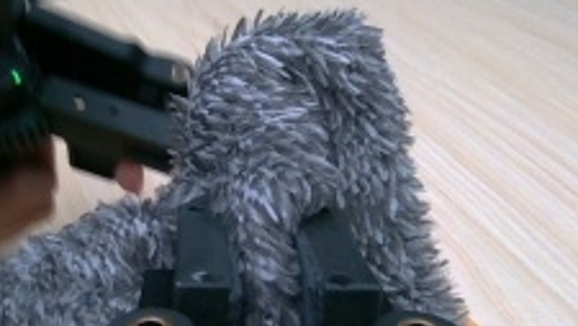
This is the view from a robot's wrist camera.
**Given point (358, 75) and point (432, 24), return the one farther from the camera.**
point (432, 24)

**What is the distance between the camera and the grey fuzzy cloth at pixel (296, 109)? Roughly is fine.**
approx. 10 centimetres

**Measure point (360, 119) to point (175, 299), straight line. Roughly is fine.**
approx. 5 centimetres

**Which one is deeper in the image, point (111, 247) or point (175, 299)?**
point (111, 247)

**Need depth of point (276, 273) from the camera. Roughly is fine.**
approx. 8 centimetres

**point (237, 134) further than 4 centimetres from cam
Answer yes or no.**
yes

